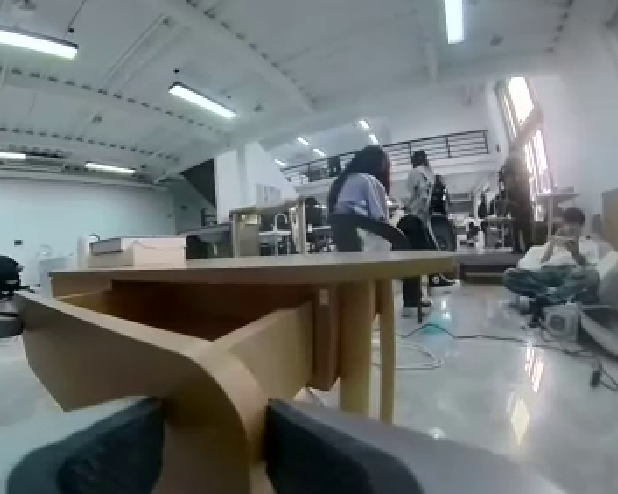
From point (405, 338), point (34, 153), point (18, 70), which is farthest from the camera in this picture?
point (34, 153)

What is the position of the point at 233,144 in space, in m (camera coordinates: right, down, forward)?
(-1.423, -2.115, 5.107)

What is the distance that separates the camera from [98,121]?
328.7cm

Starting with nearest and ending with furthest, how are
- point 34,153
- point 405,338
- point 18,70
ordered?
point 405,338, point 18,70, point 34,153

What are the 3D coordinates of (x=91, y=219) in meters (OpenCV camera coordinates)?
(-4.265, -0.650, 4.117)

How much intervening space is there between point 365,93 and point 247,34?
2.14m

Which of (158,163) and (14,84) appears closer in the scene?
(14,84)

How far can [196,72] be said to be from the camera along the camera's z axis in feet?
9.86

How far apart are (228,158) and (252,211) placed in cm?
504.3

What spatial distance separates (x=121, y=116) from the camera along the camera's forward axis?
337.9 cm

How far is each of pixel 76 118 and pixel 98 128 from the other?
0.53 meters

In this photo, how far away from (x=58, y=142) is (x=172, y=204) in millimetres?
2737

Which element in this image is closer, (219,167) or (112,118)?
(112,118)

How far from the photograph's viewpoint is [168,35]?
223.1 cm

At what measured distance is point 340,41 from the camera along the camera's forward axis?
3.00 metres

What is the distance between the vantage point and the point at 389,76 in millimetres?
3871

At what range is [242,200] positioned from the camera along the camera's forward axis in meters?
5.13

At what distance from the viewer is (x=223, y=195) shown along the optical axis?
5554 mm

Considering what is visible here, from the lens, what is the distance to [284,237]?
484.3 centimetres

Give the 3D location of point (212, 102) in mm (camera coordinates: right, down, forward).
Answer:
(-1211, -2057, 3316)

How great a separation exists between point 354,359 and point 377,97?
4604mm

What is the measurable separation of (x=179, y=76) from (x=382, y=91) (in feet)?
9.79

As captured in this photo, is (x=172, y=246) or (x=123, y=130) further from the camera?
(x=123, y=130)
